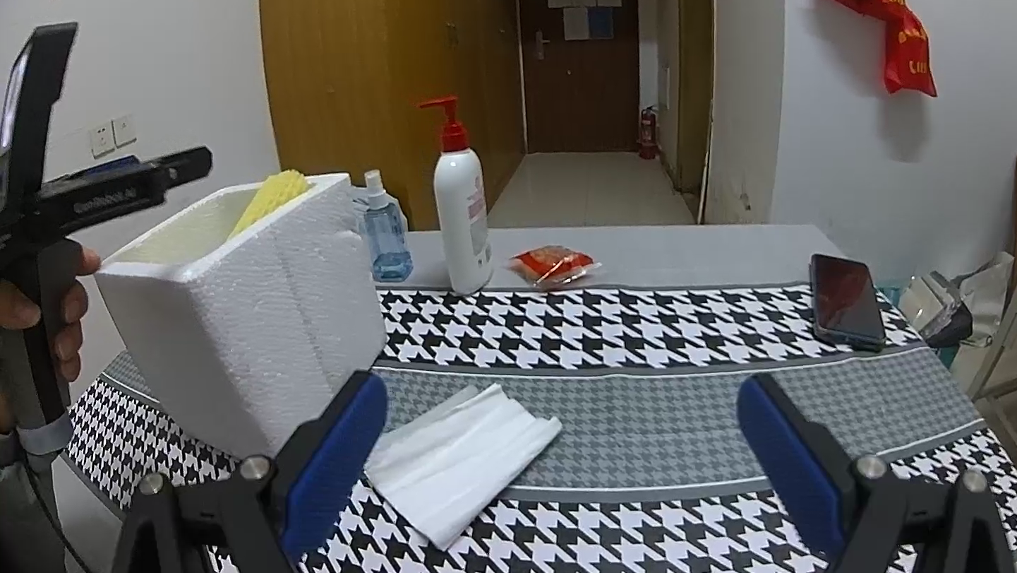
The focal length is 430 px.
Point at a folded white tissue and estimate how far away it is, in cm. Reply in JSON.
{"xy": [462, 453], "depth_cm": 25.8}
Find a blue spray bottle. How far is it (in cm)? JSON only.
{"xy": [384, 234], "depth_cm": 46.2}
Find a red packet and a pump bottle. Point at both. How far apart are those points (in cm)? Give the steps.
Red packet: pixel (554, 266), depth ~ 44.7 cm
Pump bottle: pixel (462, 216), depth ~ 41.1 cm
Difference across the image ~ 10.1 cm
Depth difference = 44.7 - 41.1 = 3.6 cm
Distance = sqrt(difference across the image**2 + depth difference**2) = sqrt(10.1**2 + 3.6**2) = 10.7 cm
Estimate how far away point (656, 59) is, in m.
3.513
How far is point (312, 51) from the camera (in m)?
1.273
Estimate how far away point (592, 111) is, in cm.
377.5
